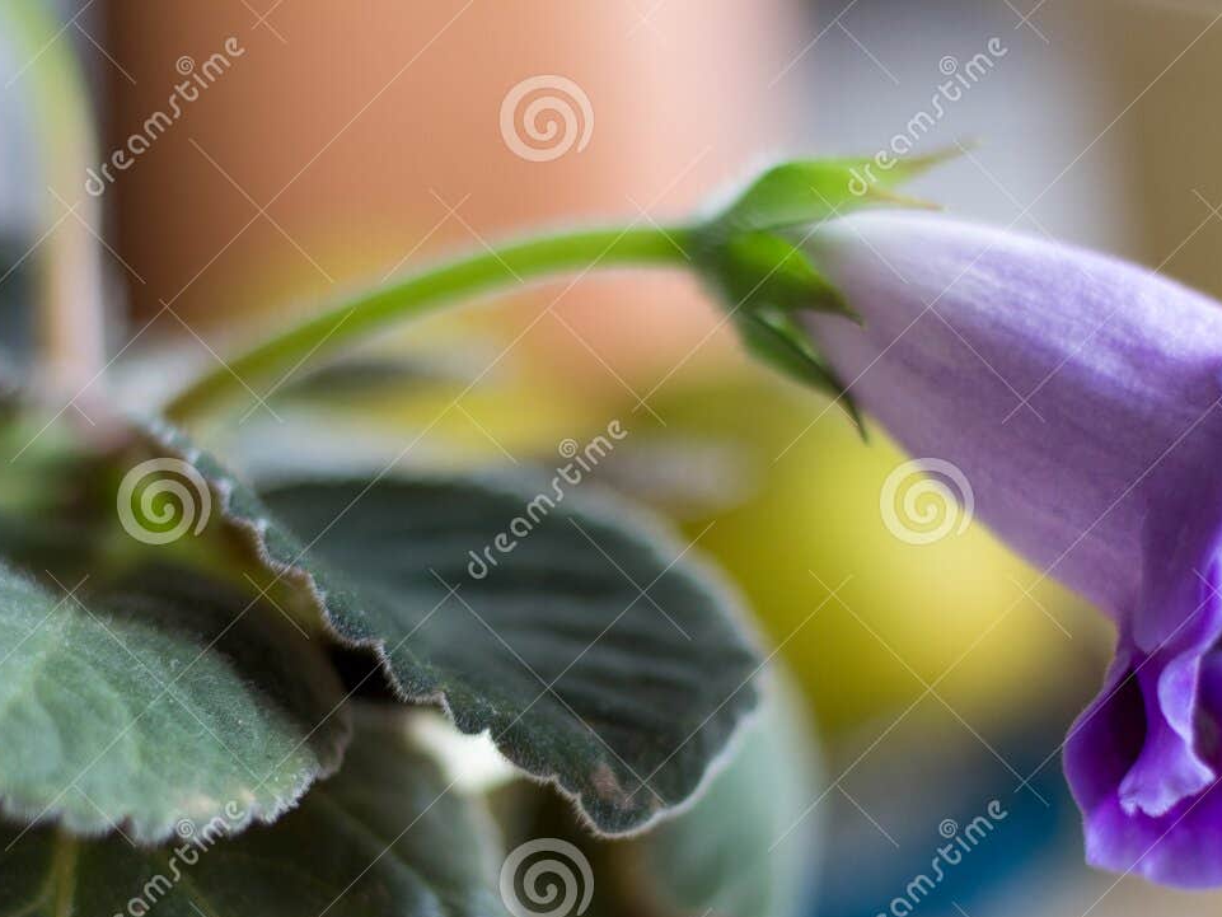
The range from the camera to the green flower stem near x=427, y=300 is 179 millimetres.
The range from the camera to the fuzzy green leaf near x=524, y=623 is 171 millimetres.
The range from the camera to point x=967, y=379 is 163 millimetres.
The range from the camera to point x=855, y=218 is 167 millimetres.
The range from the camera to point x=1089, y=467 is 157 millimetres.
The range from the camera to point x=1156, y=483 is 154 millimetres.
